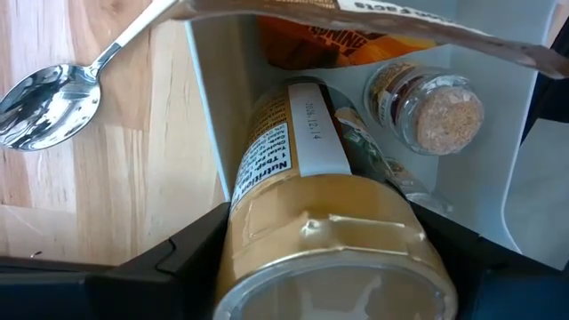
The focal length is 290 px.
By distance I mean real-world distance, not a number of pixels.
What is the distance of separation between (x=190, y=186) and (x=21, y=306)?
6.27 inches

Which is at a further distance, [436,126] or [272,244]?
[436,126]

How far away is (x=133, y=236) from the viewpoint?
0.21m

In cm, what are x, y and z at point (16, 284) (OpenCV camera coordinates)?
(-3.3, 1.5, 3.5)

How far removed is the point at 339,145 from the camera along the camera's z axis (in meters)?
0.09

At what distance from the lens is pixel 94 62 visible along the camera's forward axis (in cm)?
15.3

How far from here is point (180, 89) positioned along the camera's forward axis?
16.4 cm

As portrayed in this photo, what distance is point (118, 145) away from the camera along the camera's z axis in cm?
17.6

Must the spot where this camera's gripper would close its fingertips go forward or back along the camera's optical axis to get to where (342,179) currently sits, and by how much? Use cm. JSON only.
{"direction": "back", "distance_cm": 3.6}

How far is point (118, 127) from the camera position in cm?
17.1

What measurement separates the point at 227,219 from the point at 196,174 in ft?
0.35

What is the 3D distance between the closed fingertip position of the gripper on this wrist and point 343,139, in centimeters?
3.3

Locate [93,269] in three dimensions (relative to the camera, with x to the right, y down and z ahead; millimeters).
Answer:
(-143, 79, 211)

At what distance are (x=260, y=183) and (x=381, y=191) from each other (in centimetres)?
3.3

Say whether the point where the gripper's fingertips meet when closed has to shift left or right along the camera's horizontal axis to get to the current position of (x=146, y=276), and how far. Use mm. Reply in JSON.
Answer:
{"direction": "left", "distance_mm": 37}

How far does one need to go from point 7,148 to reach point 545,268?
249 millimetres

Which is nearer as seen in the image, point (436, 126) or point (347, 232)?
point (347, 232)

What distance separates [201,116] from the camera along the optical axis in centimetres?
17.2

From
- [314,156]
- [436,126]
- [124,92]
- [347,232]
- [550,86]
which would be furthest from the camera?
[550,86]

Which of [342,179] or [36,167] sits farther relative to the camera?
[36,167]

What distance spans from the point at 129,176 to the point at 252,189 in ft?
0.46

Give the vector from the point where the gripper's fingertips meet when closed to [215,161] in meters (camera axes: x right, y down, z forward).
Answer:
(-0.056, -0.020, 0.076)

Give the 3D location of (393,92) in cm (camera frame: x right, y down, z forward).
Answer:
(5.6, -3.7, 15.1)

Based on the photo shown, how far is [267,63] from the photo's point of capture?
16.0 centimetres

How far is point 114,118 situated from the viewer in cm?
16.8

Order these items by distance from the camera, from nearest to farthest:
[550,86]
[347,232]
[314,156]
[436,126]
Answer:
[347,232]
[314,156]
[436,126]
[550,86]

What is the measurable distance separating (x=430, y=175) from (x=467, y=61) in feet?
0.25
